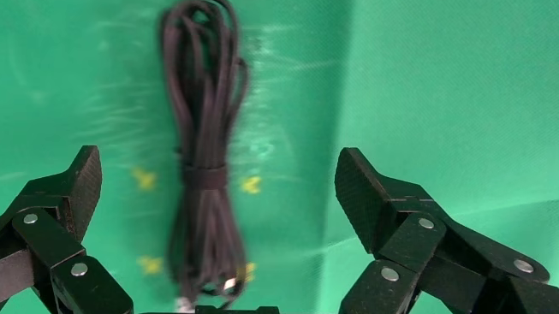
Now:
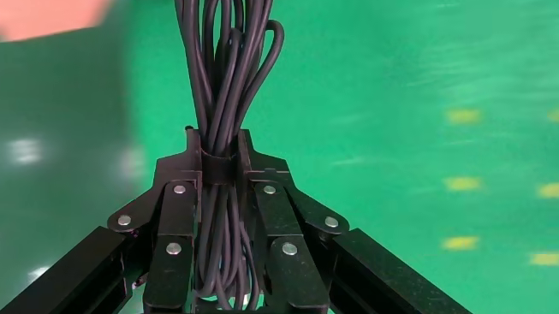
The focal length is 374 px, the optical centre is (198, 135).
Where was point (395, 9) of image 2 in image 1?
[54, 41]
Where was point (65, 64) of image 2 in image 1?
out of view
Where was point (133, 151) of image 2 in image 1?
out of view
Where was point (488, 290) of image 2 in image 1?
out of view
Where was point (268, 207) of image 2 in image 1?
on the gripper
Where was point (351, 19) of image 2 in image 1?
out of view
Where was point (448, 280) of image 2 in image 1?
out of view
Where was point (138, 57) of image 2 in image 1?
out of view
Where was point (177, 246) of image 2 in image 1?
on the gripper
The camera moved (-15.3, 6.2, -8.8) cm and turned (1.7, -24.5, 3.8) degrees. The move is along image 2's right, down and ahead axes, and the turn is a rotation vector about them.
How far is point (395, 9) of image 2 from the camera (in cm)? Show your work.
Same point in image 1: (54, 41)
Lens distortion: small
Without the rotation = (54, 41) rotated by (-1.7, 24.5, -3.8) degrees = (216, 63)
Parallax in x = 216 − 395 = -179 px
Pixels from centre = 216 − 198 = 18 px
Depth = (focal length × move right − pixels from centre × move ahead) ÷ parallax = (374 × (-15.3) − 18 × (-8.8)) ÷ (-179) = (-5722.2 − (-158.4)) ÷ (-179) = -5563.8 ÷ (-179) = 31.1 cm
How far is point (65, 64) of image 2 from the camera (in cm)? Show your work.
Same point in image 1: out of view, so can't triangulate
Depth ≈ 46.2 cm
